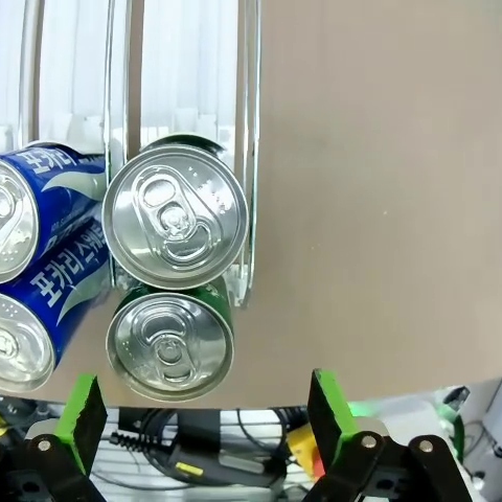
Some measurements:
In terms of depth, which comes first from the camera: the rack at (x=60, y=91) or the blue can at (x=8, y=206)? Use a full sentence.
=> Comparing how far the rack at (x=60, y=91) and the blue can at (x=8, y=206) are from the camera, the nearer is the blue can.
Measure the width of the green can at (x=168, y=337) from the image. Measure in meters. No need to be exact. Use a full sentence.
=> The green can at (x=168, y=337) has a width of 0.05 m.
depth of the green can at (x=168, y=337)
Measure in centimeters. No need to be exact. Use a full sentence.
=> Relative to the camera, the green can at (x=168, y=337) sits at a depth of 14 cm.
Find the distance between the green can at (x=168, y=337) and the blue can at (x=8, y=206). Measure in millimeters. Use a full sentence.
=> As the crow flies, the green can at (x=168, y=337) to the blue can at (x=8, y=206) is 80 mm.
